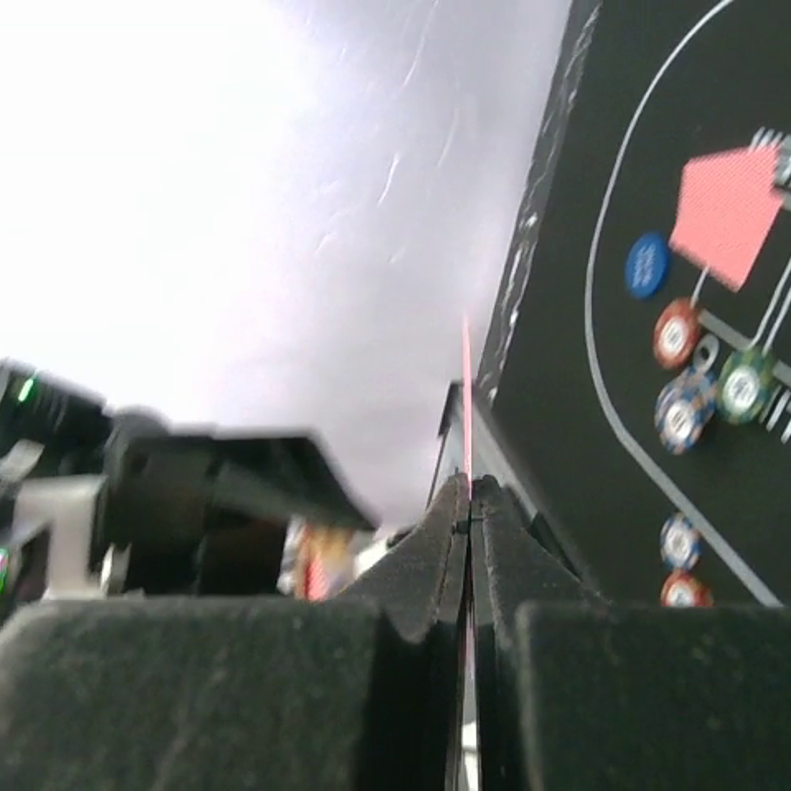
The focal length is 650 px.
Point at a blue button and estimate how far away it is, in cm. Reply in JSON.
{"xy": [648, 259], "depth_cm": 51.3}
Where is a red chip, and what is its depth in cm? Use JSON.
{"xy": [678, 333], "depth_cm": 46.2}
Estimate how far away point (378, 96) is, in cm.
68.1
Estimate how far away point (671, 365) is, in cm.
46.7
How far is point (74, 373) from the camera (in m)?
0.748
